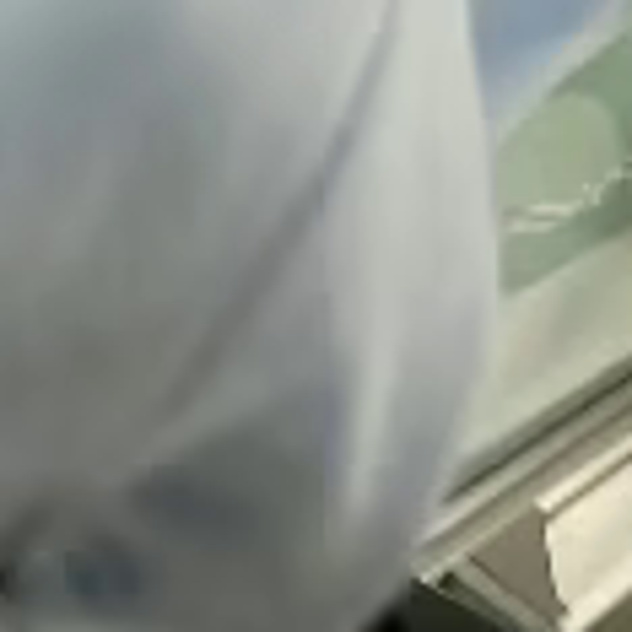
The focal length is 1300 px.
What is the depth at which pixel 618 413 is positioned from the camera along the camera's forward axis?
38.3cm

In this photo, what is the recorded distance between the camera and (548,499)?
38.0 cm

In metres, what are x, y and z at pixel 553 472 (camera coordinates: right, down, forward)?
(0.067, 0.045, 0.374)

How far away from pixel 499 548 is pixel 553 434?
0.04 metres

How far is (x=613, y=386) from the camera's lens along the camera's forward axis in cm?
37.5

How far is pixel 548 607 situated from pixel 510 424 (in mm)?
99

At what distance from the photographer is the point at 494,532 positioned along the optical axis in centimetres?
36.6

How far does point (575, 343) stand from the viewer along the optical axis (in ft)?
1.14

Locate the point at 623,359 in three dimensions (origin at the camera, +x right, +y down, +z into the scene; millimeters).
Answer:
(86, 12, 372)

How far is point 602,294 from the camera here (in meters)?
0.35

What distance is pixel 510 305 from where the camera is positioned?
0.32 meters

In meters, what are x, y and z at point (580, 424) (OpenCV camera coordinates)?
(0.074, 0.031, 0.371)

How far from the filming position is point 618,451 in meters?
0.40

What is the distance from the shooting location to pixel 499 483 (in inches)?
13.96

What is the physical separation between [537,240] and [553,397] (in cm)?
5.7
